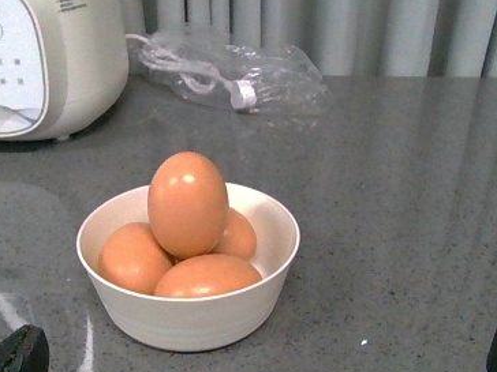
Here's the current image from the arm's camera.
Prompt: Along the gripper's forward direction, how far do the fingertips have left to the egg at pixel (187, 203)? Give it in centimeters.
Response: 16.5 cm.

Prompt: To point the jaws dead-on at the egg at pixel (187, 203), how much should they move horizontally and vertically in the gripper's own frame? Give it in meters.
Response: 0.022 m left, 0.060 m down.

